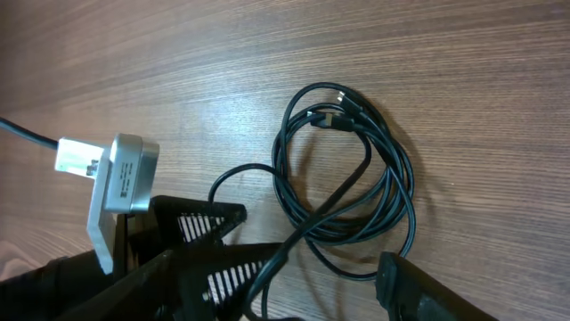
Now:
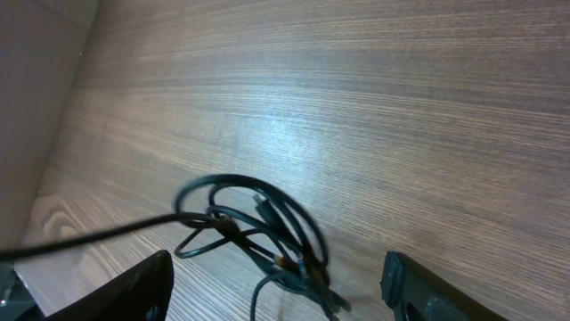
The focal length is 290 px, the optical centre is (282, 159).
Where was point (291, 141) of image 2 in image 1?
[266, 115]
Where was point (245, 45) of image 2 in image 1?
[187, 21]
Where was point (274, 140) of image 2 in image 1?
[246, 119]
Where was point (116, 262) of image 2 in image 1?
hidden
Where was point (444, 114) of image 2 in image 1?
[428, 48]
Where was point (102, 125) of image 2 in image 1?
[39, 149]
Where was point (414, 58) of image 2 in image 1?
out of view
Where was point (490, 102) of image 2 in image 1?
[474, 25]
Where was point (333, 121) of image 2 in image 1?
[308, 83]
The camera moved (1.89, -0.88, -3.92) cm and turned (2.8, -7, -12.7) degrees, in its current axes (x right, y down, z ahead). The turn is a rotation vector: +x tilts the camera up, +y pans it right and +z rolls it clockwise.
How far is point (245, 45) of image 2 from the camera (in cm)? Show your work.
In image 1: (187, 21)
Lens distortion: small
With the camera's turn undone = (187, 21) rotated by (-2.8, 7, 12.7) degrees = (255, 28)
Parallax in y = 28 − 45 = -17 px
Pixels from centre = 28 − 159 = -131 px
Depth = (focal length × move down − pixels from centre × move ahead) / parallax = (290 × (-0.88) − (-131) × (-3.92)) / (-17) = (-255.2 − 513.52) / (-17) = -768.72 / (-17) = 45.2 cm
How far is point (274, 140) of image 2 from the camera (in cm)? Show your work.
In image 1: (246, 119)
Lens distortion: small
With the camera's turn undone = (246, 119) rotated by (-2.8, 7, 12.7) degrees = (289, 130)
Parallax in x = 289 − 274 = 15 px
Pixels from centre = 289 − 282 = 7 px
Depth = (focal length × move right − pixels from centre × move ahead) / parallax = (290 × 1.89 − 7 × (-3.92)) / 15 = (548.1 − (-27.44)) / 15 = 575.54 / 15 = 38.4 cm
